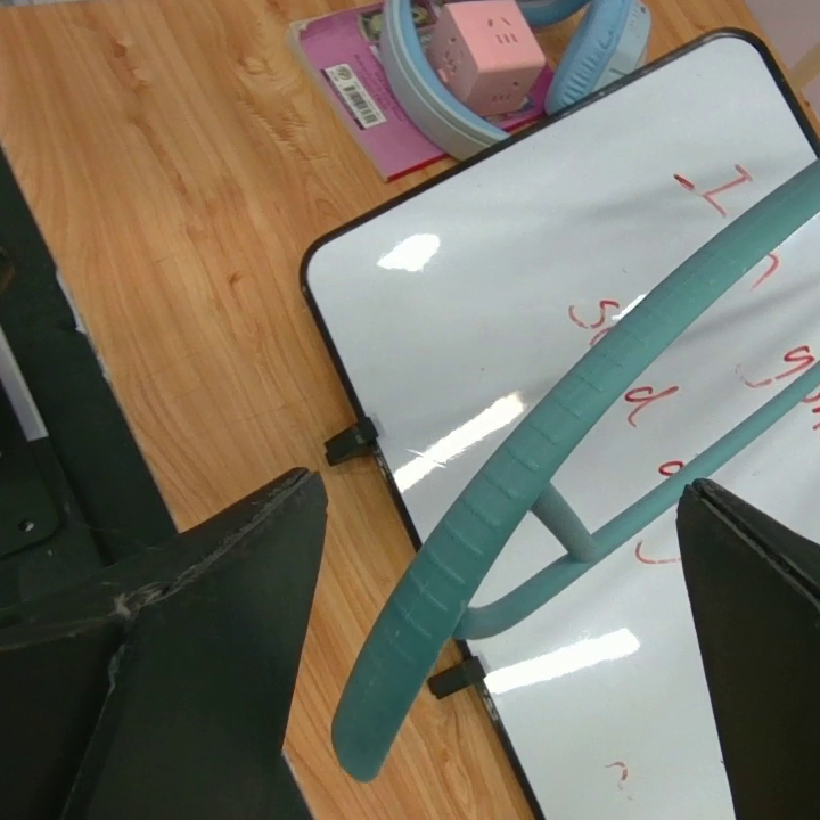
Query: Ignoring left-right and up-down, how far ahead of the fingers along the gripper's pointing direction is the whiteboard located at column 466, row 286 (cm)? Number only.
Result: 24.1
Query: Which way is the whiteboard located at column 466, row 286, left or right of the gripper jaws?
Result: left
